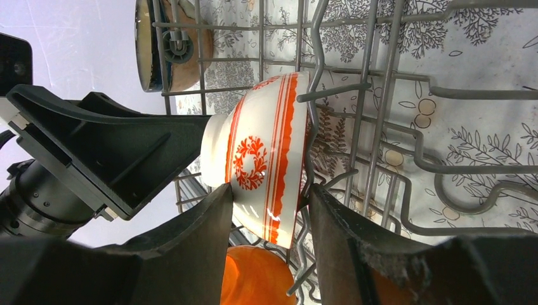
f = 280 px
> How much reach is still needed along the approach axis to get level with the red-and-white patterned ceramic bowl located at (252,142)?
1.1 centimetres
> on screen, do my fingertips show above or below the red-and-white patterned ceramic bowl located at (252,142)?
below
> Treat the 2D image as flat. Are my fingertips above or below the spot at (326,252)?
above
